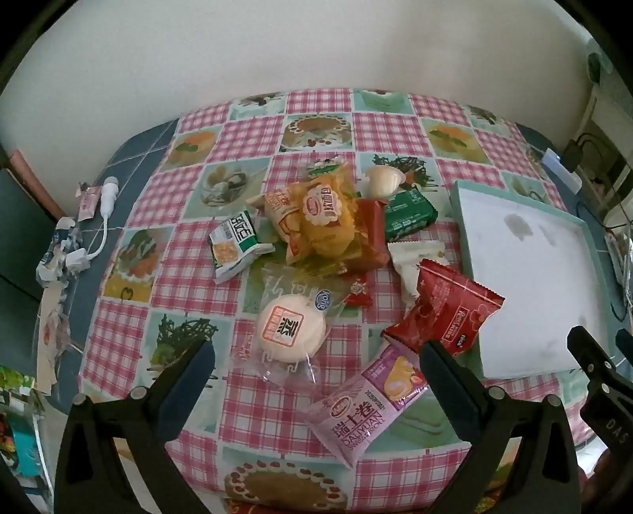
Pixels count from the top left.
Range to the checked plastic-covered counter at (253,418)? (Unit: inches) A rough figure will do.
7
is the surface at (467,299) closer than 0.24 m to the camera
yes
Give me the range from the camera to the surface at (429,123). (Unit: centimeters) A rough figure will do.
35
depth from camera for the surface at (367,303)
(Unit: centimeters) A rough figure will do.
22
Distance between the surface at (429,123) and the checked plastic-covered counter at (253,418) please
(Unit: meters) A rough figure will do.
0.51
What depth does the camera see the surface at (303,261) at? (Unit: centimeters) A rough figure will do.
21
